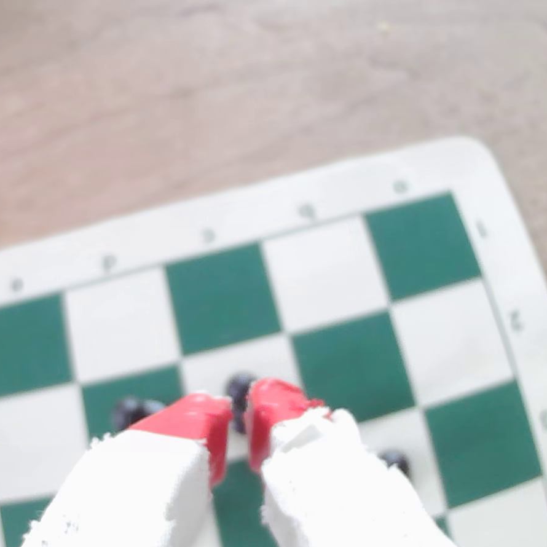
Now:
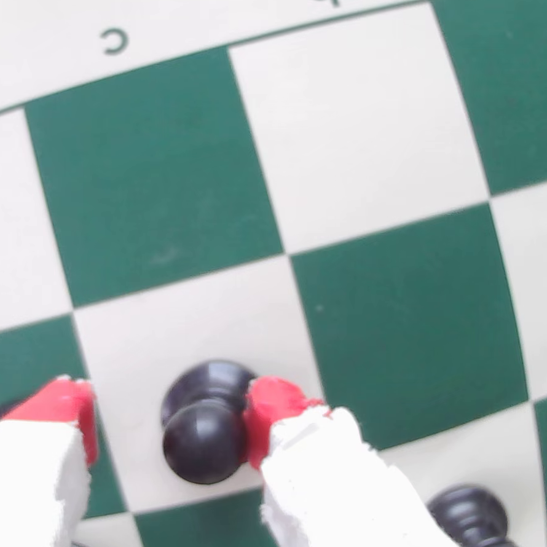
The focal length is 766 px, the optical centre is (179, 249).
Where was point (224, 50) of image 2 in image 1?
[259, 241]
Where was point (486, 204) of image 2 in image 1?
[387, 308]
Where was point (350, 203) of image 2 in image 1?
[317, 309]
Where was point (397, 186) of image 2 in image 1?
[341, 301]
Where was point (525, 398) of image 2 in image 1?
[414, 404]
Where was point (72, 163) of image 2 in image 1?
[185, 291]
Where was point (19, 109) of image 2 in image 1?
[160, 266]
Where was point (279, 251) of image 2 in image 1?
[283, 330]
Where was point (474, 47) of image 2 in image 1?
[383, 234]
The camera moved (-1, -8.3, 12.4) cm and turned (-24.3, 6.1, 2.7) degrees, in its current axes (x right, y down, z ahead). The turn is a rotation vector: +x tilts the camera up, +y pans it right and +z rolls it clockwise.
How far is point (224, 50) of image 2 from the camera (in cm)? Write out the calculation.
Same point in image 1: (259, 241)
Lens distortion: too large to triangulate
Depth ≈ 12.7 cm
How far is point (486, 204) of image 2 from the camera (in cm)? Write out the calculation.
Same point in image 1: (387, 308)
Lens distortion: too large to triangulate
Depth ≈ 12.3 cm
